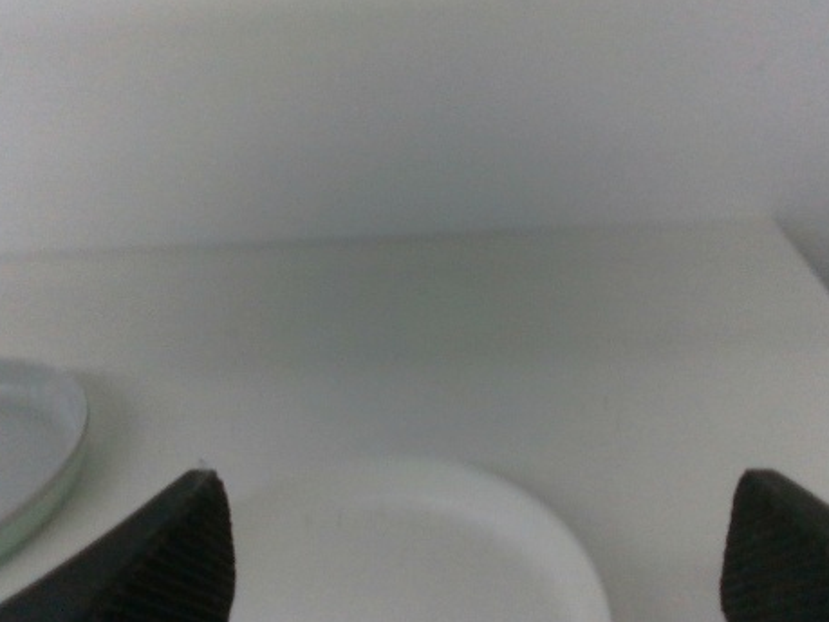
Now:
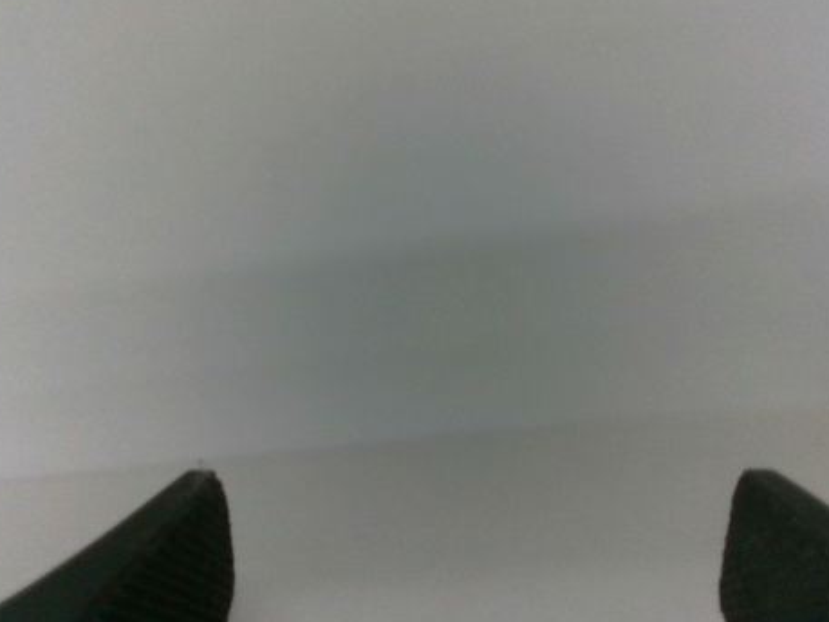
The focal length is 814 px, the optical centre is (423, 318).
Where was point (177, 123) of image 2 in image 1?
out of view
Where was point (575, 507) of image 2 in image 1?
[495, 297]
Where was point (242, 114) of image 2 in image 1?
out of view
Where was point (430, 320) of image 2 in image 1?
[355, 99]
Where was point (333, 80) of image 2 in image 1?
out of view
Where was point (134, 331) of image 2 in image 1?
[22, 93]
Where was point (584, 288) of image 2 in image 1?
[522, 71]
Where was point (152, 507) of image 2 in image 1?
on the gripper
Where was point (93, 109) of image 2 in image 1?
out of view
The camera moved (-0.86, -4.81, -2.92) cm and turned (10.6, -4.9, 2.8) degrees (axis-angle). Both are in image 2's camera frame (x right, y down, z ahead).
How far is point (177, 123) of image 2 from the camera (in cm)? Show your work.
Match in image 1: out of view, so can't triangulate
Estimated depth ≈ 61.6 cm
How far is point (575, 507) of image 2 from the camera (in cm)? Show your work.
Match in image 1: (495, 297)
Lens distortion: small
Corrected for the turn = (495, 297) rotated by (-10.6, 4.9, -2.8) degrees = (570, 444)
Parallax in y = 444 - 507 = -63 px
Pixels from centre = 444 - 318 = 126 px
Depth = (focal length · move down - pixels from centre · move ahead) / parallax = (814 · (-4.81) - 126 · (-2.92)) / (-63) = (-3915.34 - (-367.92)) / (-63) = -3547.42 / (-63) = 56.3 cm
